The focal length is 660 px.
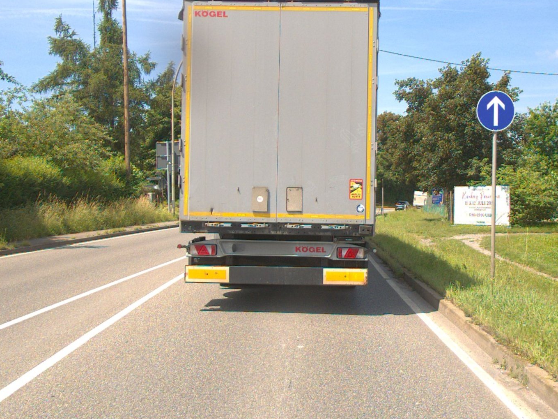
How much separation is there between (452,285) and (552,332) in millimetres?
3002

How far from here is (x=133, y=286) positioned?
1104 centimetres

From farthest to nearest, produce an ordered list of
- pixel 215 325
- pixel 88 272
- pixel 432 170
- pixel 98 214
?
pixel 432 170 → pixel 98 214 → pixel 88 272 → pixel 215 325

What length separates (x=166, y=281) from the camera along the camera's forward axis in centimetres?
1179

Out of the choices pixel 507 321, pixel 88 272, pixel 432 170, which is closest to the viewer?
pixel 507 321

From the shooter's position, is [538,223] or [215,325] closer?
[215,325]

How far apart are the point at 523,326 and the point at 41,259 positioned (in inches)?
465

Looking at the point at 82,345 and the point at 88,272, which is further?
the point at 88,272

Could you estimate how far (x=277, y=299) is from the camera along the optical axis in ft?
32.1

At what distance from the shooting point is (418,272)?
11849mm

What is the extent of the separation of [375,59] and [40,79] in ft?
118

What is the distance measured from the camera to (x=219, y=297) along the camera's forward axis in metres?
9.50

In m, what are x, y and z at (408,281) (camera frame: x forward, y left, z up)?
(12.04, -2.36, -1.25)

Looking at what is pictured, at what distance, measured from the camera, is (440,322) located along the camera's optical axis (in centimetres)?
823

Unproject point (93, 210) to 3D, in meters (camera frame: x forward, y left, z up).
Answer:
(25.50, 7.07, -0.02)

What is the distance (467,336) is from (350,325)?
141 centimetres

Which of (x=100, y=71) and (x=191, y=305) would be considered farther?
(x=100, y=71)

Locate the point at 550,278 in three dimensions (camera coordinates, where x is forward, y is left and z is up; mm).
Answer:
(13280, -5506, -1341)

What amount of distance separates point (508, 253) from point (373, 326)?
12.8 metres

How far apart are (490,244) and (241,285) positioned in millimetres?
13725

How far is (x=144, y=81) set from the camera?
139ft

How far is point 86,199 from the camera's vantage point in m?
27.7

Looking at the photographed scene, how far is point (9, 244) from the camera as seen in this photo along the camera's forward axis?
18201mm
